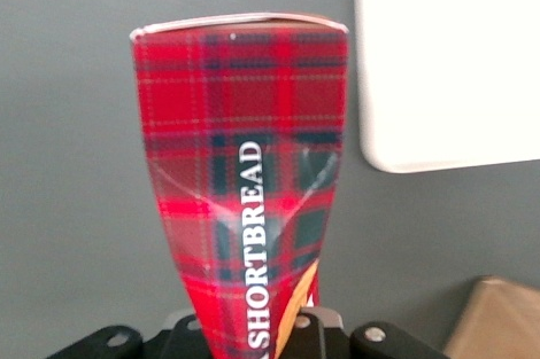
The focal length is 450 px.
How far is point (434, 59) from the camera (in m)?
0.430
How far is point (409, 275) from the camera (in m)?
0.496
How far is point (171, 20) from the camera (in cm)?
41.0
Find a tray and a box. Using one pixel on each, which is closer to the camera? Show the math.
Tray: at (503, 20), depth ≈ 42.4 cm
Box: at (245, 203), depth ≈ 8.4 cm
Depths: 8.4 < 42.4
Closer: box
